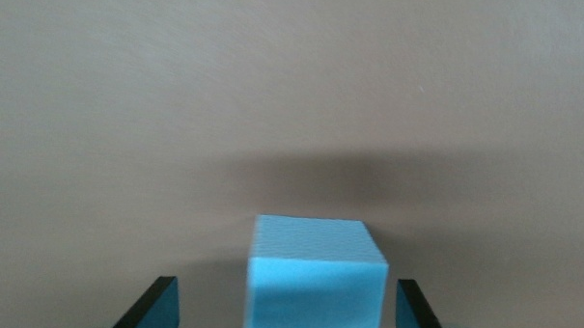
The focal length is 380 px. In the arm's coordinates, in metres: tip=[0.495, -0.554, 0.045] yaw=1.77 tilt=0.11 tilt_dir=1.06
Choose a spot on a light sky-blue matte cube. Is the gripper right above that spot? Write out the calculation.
Light sky-blue matte cube: at (311, 296)
Going straight down, the gripper lands at: (288, 286)
Error right in the picture ≈ 0.009 m
Error up in the picture ≈ 0.002 m
Picture right, in the arm's axes = (cos(yaw), sin(yaw)) = (cos(1.77), sin(1.77)) = (-0.198, 0.980)
Picture up, in the arm's axes = (-sin(yaw), cos(yaw)) = (-0.980, -0.198)
Move = error right × picture right + error up × picture up = 0.009 × (-0.198, 0.980) + 0.002 × (-0.980, -0.198) = (-0.004, 0.008) m
Goal = tip + move = (0.495, -0.554) + (-0.004, 0.008) = (0.491, -0.546) m
Distance to move = √((-0.004)² + 0.008²) = 0.009 m
Lined up (within 0.02 m)? 0.009 < 0.02, so yes
